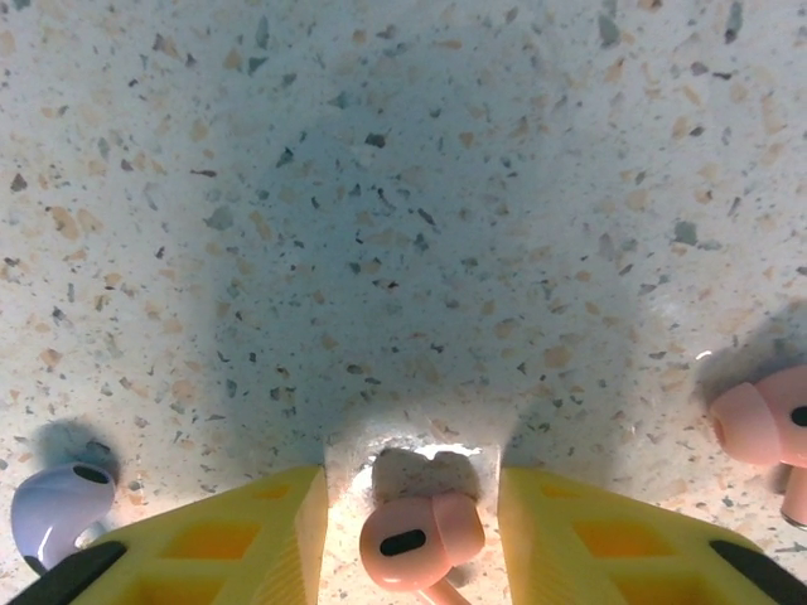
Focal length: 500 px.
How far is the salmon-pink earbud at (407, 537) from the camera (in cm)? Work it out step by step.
Physical size ~ 2.0 cm
Edges: (364, 525), (473, 556)
Apparent size = sqrt((473 - 364)**2 + (556 - 525)**2) = 113 px
Depth = focal length * physical size / apparent size = 500 * 2.0 / 113 = 8.8 cm
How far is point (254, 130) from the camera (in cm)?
7.3
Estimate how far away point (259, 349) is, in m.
0.09
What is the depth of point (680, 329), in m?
0.08
